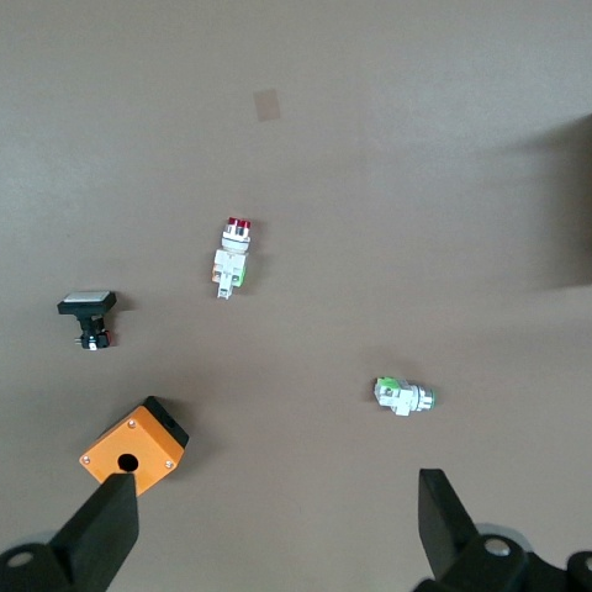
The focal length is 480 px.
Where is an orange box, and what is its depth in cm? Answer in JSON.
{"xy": [143, 444], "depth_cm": 48.8}
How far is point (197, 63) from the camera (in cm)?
47.9
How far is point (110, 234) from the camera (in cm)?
51.1
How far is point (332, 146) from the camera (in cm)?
50.0
